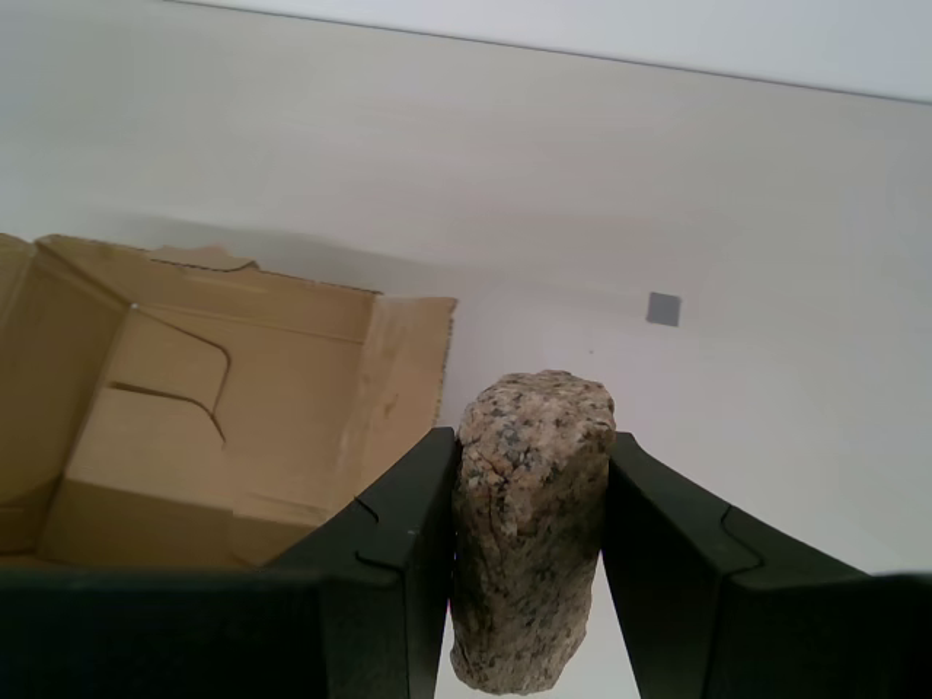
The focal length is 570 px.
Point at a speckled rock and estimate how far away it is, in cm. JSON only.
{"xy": [539, 430], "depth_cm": 8.7}
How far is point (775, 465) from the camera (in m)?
0.413
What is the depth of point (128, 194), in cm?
48.4
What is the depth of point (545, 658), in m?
0.100
